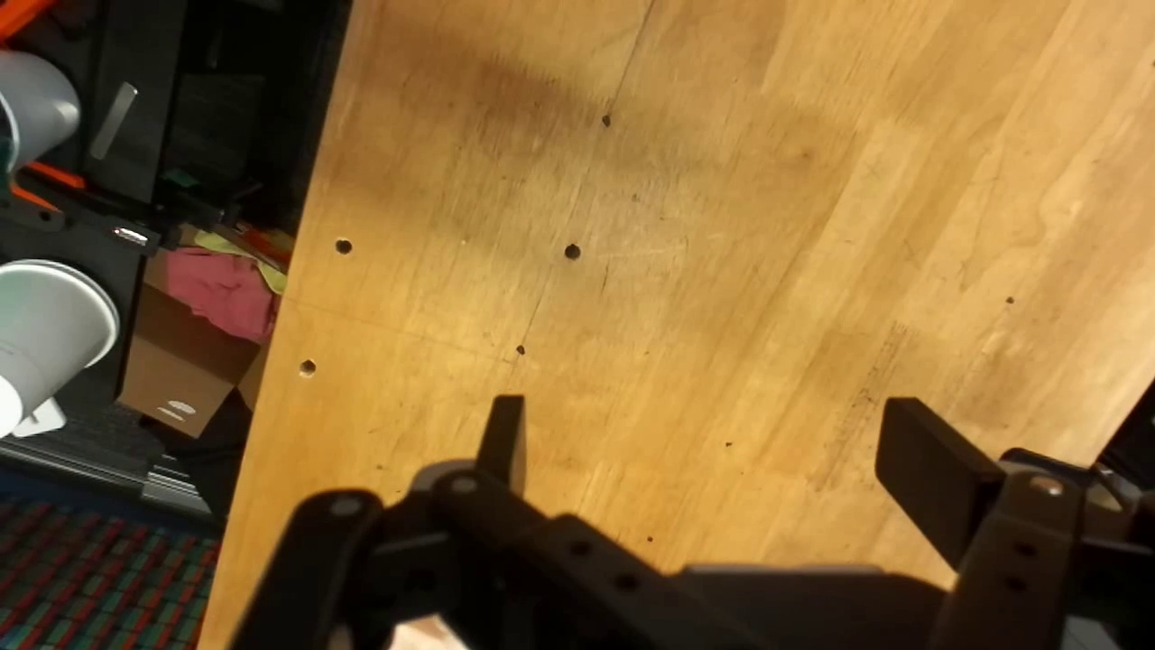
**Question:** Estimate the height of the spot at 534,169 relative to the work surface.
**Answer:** Its height is 0 mm.

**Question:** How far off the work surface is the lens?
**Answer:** The camera is at 381 mm.

